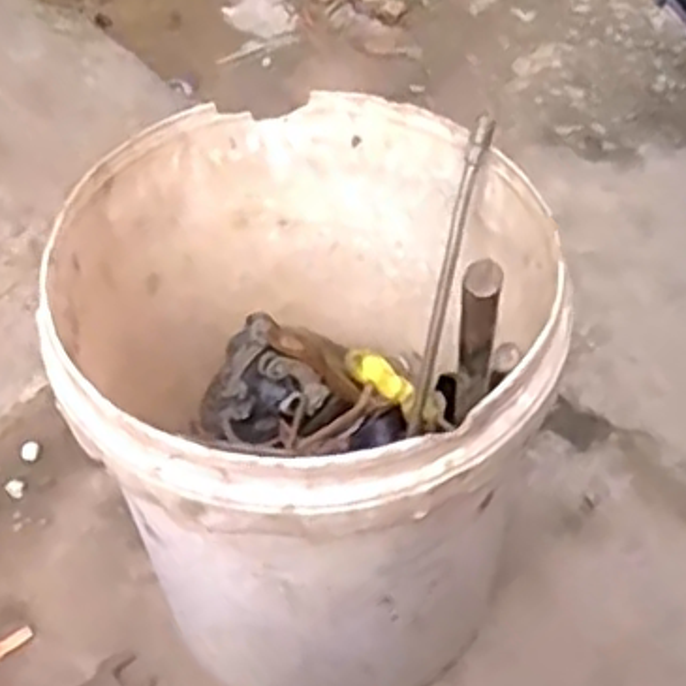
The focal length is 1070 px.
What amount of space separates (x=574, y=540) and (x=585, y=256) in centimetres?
36.0

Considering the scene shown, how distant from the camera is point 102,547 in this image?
0.902m

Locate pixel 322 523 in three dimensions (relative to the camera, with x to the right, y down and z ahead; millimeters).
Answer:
(-11, 93, 545)

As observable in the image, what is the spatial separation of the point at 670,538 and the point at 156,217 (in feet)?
1.645

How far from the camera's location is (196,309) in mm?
810

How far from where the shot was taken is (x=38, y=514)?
93.1 centimetres

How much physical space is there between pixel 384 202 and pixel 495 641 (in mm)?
354

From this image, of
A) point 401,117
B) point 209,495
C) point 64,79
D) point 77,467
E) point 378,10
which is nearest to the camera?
point 209,495

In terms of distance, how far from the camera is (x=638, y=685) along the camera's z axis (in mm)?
810

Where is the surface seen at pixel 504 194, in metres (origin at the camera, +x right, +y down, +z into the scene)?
(0.101, -0.093, 0.676)

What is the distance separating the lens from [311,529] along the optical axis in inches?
21.59

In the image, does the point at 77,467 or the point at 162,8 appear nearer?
the point at 77,467

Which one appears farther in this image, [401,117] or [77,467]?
[77,467]

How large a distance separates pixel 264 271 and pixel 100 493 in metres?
0.266

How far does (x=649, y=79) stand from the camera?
4.441ft

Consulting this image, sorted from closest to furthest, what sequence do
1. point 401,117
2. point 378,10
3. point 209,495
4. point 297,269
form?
point 209,495, point 401,117, point 297,269, point 378,10

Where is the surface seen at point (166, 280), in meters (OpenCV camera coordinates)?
(-0.129, -0.045, 0.777)

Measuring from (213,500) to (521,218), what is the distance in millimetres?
276

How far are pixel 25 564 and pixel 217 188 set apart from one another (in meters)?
0.378

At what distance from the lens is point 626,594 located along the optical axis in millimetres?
864

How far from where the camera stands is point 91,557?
898 mm

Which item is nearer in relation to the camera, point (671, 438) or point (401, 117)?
point (401, 117)

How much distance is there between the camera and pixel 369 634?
69.5 centimetres
